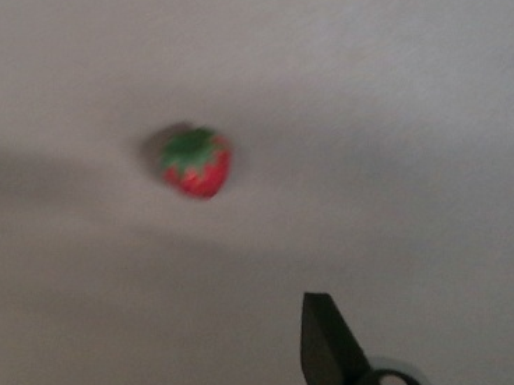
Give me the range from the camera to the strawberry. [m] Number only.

0.237

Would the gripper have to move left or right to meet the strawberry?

right

